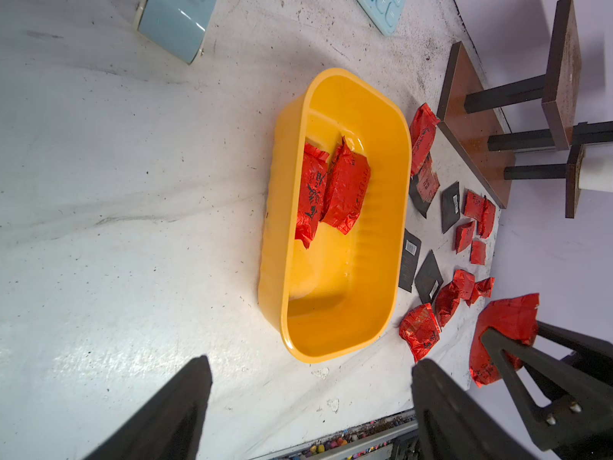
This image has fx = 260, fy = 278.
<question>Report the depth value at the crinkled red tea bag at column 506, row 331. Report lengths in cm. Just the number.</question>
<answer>21.2</answer>
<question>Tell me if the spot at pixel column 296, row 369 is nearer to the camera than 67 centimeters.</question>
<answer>yes</answer>
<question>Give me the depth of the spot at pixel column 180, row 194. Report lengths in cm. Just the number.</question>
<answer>21.1</answer>
